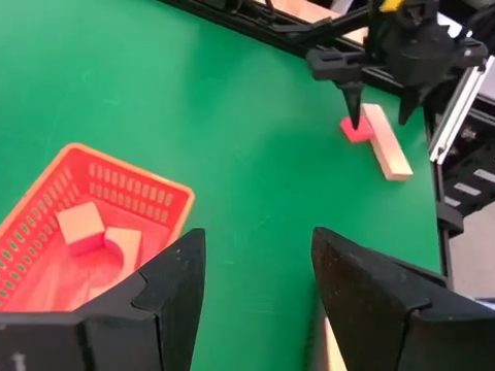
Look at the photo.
How far forward is the red cube at <359, 135>, measured from the fingertips along where the gripper points, in inches? Tell me briefly.
13.1 inches forward.
What is the separation between the fingertips and the tan bar at <388, 153>, in inches? Tell me briefly.
I'd put it at 14.2 inches.
In this wrist-cam shot, is the red cube at <359, 135> on the left or the right side of the fingers? Tell me briefly.
Right!
wrist view, how much up or down to line the jaws with the red bin at <50, 247>, in inches? Tell me briefly.
Approximately 3.3 inches down.
Does the TCP fall short of the red bin at <50, 247> after 2 inches along its heading? Write 1 for yes and 0 for no.
1
If you want to line up with the red bin at <50, 247>, is it a left or a right move? Tell me briefly.
My answer: left.
